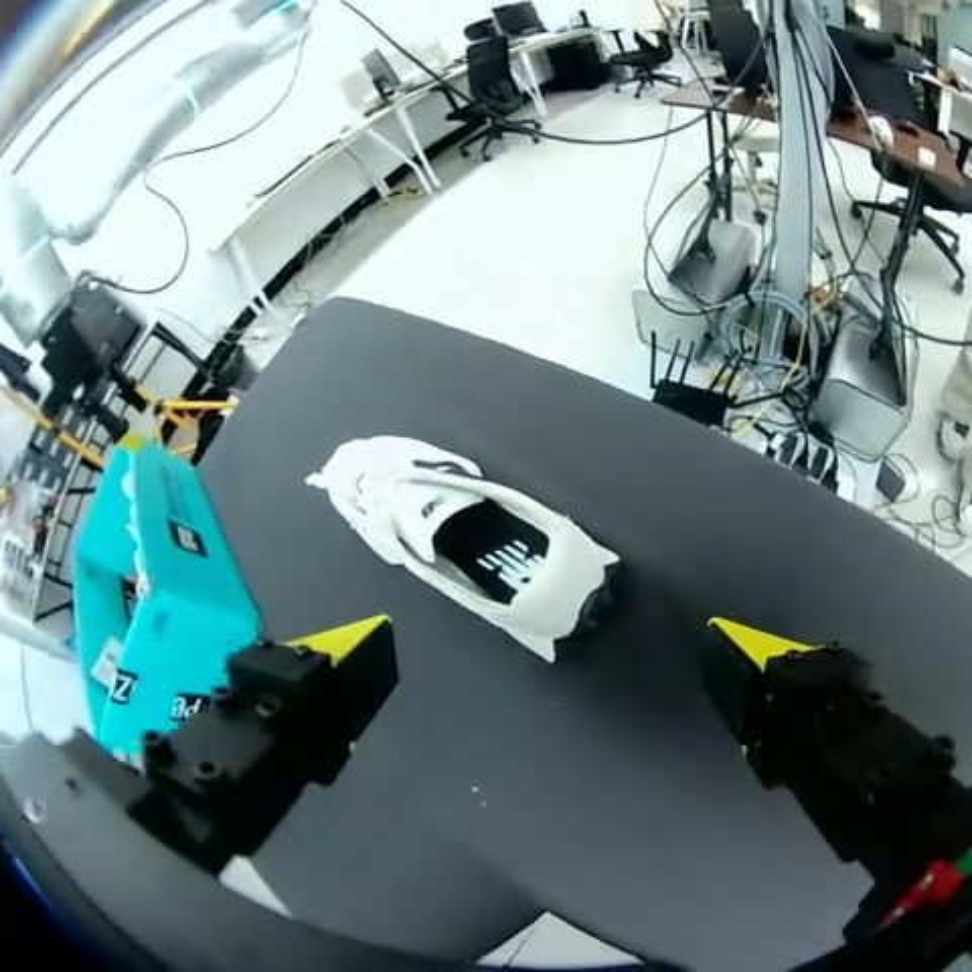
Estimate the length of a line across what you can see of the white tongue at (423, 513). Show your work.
Physical size ~ 4.5 cm
Edges: (403, 539), (447, 486)
Size in the image = sqrt((447 - 403)**2 + (539 - 486)**2) = 69 px
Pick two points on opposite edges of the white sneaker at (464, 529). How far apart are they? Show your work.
Physical size ~ 7.7 cm
Edges: (431, 584), (493, 484)
Size in the image = sqrt((493 - 431)**2 + (584 - 484)**2) = 118 px
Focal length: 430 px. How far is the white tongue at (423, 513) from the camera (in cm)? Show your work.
Depth = focal length * physical size / size in the image = 430 * 4.5 / 69 = 28.0 cm
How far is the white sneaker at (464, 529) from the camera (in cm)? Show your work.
Depth = focal length * physical size / size in the image = 430 * 7.7 / 118 = 28.1 cm
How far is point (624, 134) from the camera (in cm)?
224.8
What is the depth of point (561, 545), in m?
0.230
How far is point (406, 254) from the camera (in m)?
2.124
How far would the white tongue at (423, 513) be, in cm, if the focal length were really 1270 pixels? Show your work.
Depth = focal length * physical size / size in the image = 1270 * 4.5 / 69 = 82.8 cm
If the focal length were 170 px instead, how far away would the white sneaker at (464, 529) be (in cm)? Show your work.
Depth = focal length * physical size / size in the image = 170 * 7.7 / 118 = 11.1 cm
